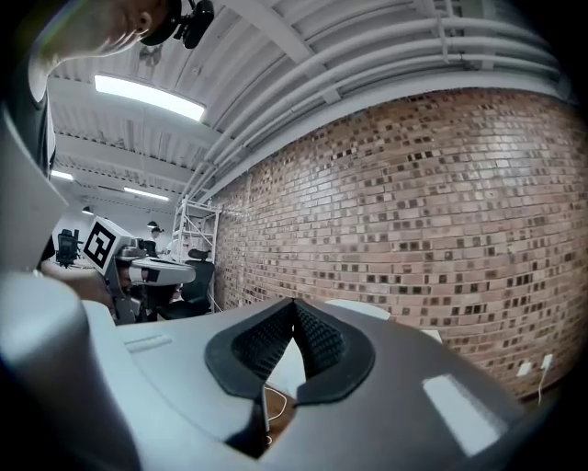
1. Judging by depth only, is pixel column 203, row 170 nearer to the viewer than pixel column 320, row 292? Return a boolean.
false
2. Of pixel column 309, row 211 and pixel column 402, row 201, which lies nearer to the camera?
Of pixel column 309, row 211 and pixel column 402, row 201, the lower depth value goes to pixel column 402, row 201.
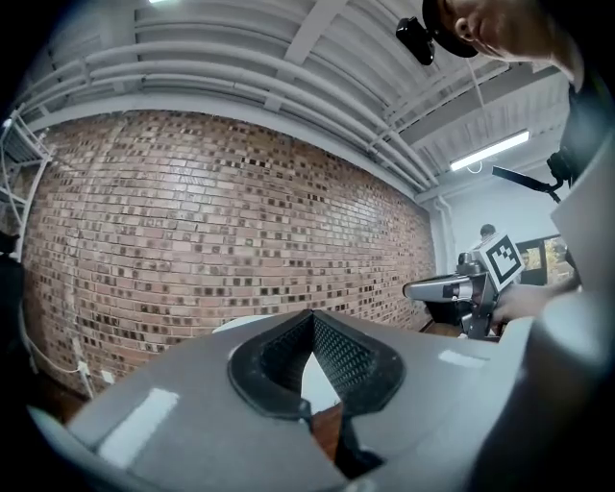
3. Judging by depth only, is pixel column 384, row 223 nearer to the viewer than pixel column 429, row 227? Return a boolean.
true
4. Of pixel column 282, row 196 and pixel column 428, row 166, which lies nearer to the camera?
Of pixel column 282, row 196 and pixel column 428, row 166, the lower depth value goes to pixel column 282, row 196.
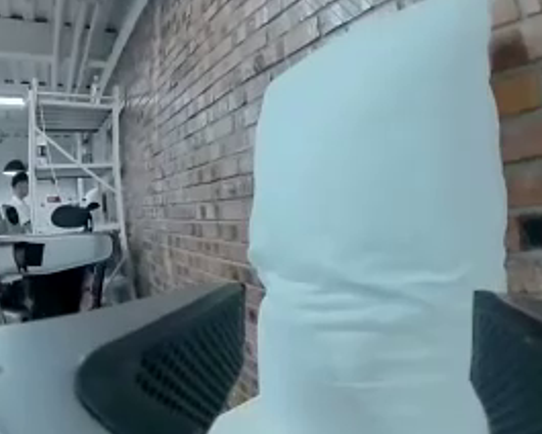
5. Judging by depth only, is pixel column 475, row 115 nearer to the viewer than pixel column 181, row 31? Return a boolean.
true
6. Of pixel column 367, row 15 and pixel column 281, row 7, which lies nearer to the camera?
Of pixel column 367, row 15 and pixel column 281, row 7, the lower depth value goes to pixel column 367, row 15.
